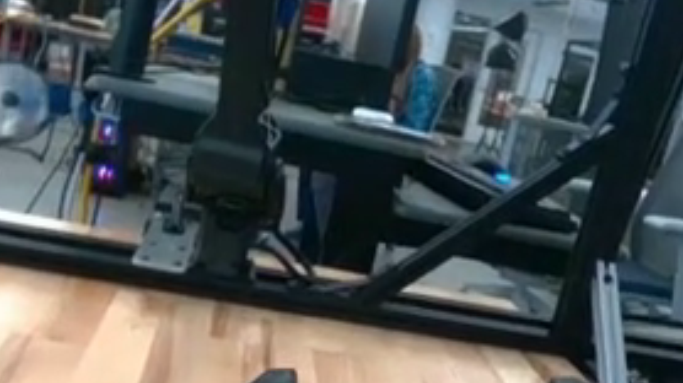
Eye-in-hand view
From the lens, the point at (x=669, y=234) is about 259.5 cm away.
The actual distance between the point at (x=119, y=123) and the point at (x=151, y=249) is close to 36.8 cm.
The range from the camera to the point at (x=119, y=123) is 109.0 cm.
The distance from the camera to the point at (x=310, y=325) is 76.1 cm.
